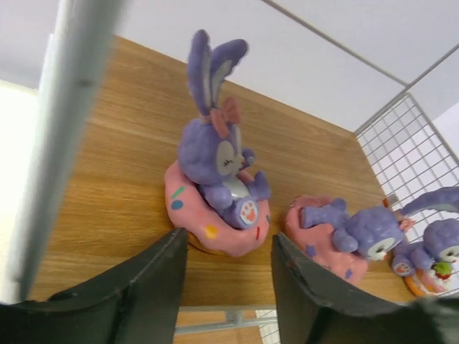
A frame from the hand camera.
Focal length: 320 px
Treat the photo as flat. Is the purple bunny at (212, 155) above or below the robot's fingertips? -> above
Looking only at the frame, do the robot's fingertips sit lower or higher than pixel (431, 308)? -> higher
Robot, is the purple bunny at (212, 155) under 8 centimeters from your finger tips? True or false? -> true
